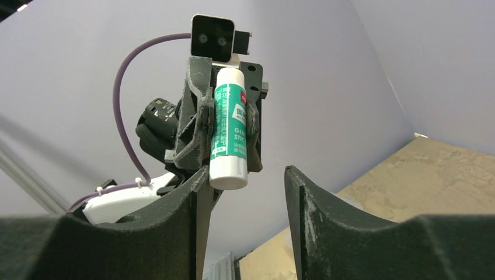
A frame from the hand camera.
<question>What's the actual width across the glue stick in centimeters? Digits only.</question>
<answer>1.7</answer>
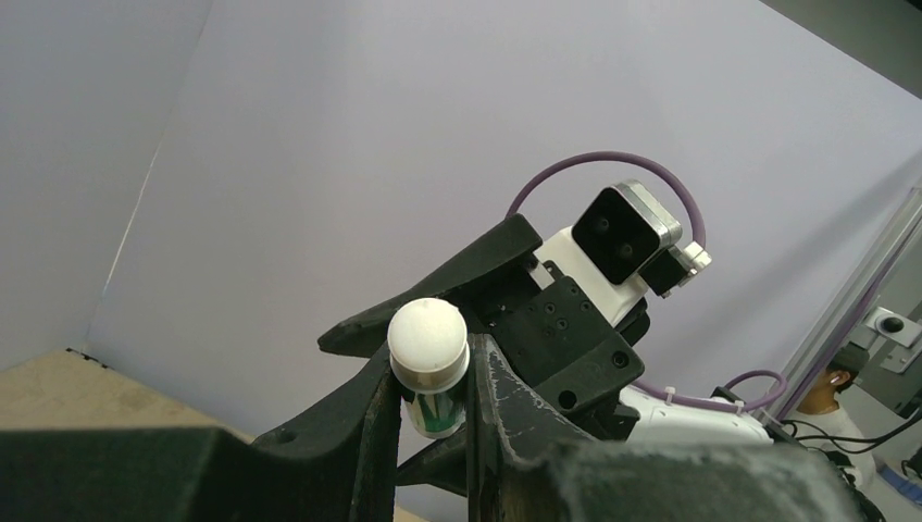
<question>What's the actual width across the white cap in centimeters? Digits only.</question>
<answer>1.8</answer>
